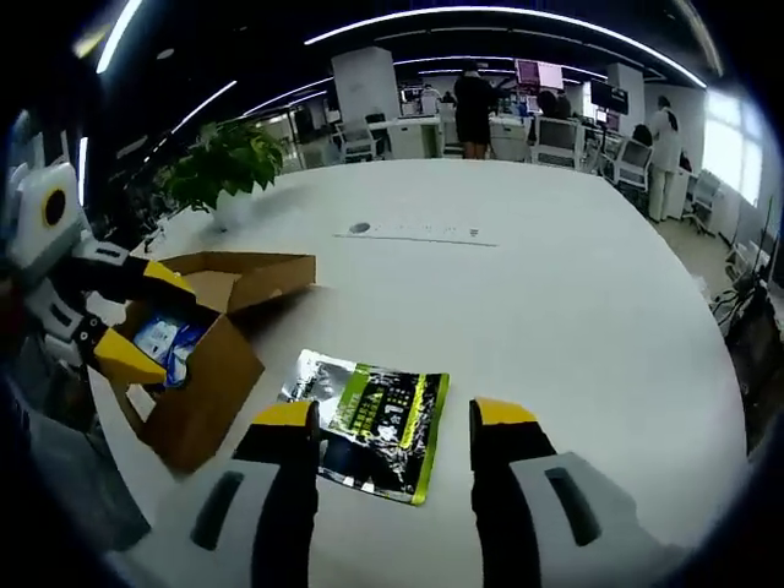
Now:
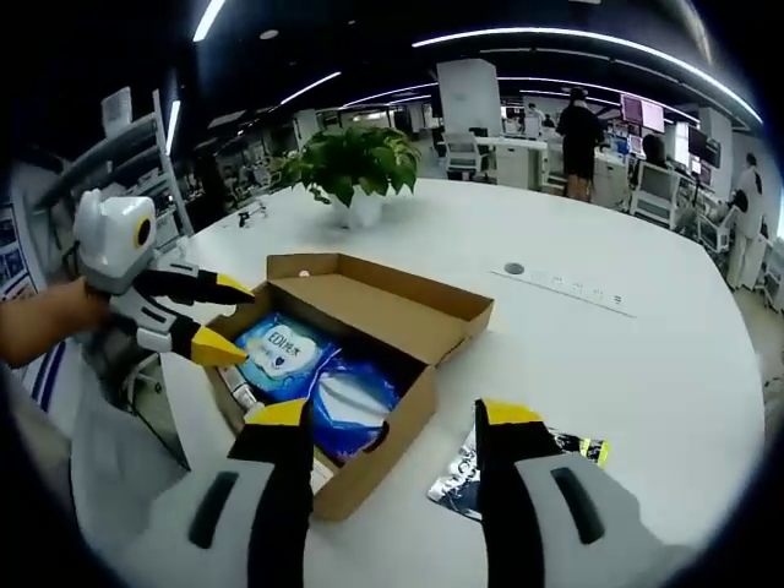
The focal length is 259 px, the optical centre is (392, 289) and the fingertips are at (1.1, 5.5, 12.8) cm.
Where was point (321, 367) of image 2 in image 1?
[174, 342]
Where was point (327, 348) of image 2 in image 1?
[180, 327]
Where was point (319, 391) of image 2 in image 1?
[172, 361]
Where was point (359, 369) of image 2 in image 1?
[196, 336]
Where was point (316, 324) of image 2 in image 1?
[175, 310]
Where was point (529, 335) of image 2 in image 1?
[360, 282]
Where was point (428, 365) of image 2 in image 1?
[219, 315]
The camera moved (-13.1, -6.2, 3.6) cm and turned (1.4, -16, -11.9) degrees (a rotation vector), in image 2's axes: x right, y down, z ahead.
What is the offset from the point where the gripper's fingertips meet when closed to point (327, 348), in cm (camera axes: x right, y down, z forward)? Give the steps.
In image 1: (180, 327)
Lens distortion: too large to triangulate
Estimated depth ≈ 29.0 cm
Right of the camera ≈ -7.6 cm
Down from the camera ≈ 6.9 cm
From the fingertips = (right, down, depth) − fingertips = (-7.6, 6.9, 29.0) − (1.1, 5.5, 12.8) = (-8.7, 1.4, 16.2) cm
Would the fingertips close on that exact spot? no
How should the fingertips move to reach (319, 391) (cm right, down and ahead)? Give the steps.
In image 1: (172, 361)
Lens distortion: large, but it has little effect on this depth
Without the rotation = (172, 361) rotated by (-1.4, 16, 11.9) degrees = (265, 322)
Shift in y = 322 − 391 = -69 px
Pixels from centre = 322 − 289 = 33 px
Depth = (focal length × move down − pixels from centre × move ahead) / shift = (259 × (-6.2) − 33 × 3.6) / (-69) = (-1605.8 − 118.8) / (-69) = -1724.6 / (-69) = 25.0 cm
Right of the camera ≈ -7.8 cm
Down from the camera ≈ 10.8 cm
From the fingertips = (right, down, depth) − fingertips = (-7.8, 10.8, 25.0) − (1.1, 5.5, 12.8) = (-8.9, 5.3, 12.2) cm
Would the fingertips close on that exact spot? no
